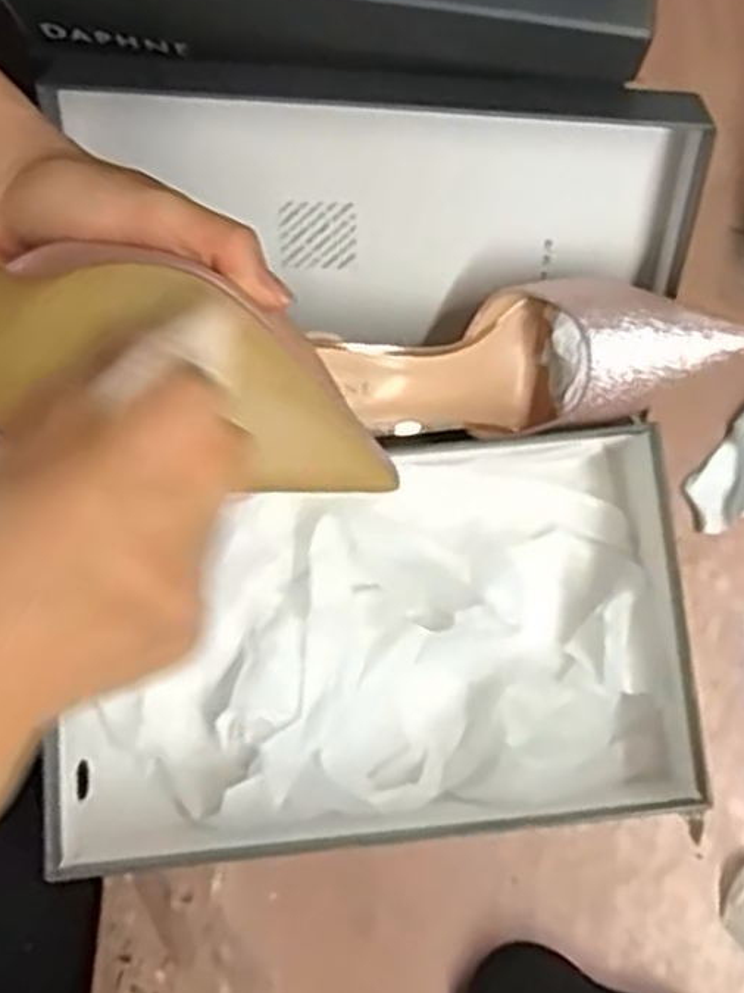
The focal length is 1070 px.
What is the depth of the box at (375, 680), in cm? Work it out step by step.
Edges: (43, 757), (696, 692)
Real size ≈ 32.9 cm
Size in the image = √((696 - 43)² + (757 - 692)²) = 656 px
Distance = focal length · real size / size in the image = 1070 · 32.9 / 656 = 53.7 cm
